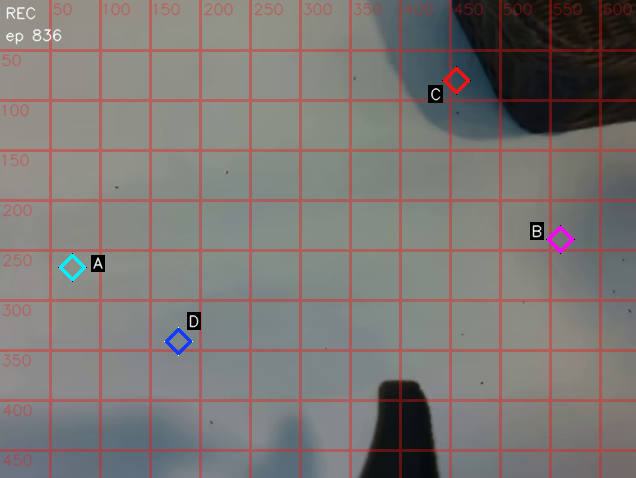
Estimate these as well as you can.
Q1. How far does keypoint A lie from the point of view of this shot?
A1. about 96 mm

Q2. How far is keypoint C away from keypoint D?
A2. about 64 mm

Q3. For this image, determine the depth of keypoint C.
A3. about 105 mm

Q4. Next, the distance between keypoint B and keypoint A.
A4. about 77 mm

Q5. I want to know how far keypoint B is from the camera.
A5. about 95 mm

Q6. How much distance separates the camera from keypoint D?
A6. about 91 mm

